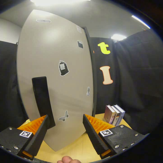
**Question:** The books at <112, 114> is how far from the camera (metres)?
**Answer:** ~0.501m

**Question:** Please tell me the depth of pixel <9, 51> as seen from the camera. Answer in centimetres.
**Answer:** ~66.8cm

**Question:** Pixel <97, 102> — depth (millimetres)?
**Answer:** ~1042mm

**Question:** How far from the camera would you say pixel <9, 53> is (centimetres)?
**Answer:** ~68.6cm

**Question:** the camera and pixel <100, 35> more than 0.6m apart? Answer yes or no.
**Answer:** Yes

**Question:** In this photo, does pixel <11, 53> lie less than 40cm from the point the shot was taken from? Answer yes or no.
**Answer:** No

